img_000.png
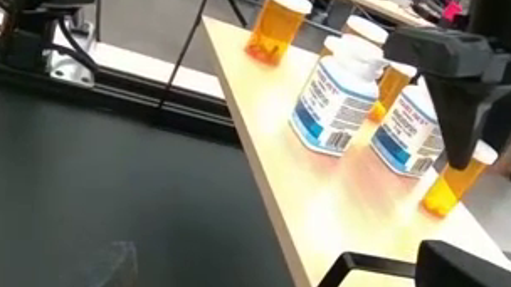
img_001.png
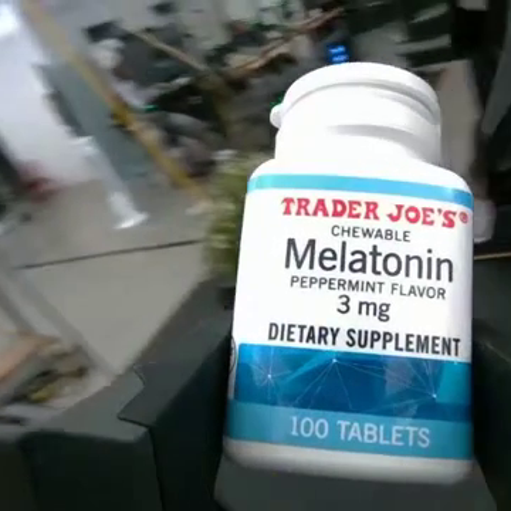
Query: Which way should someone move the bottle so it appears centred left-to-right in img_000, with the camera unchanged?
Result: left
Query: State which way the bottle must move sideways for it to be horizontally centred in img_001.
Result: left
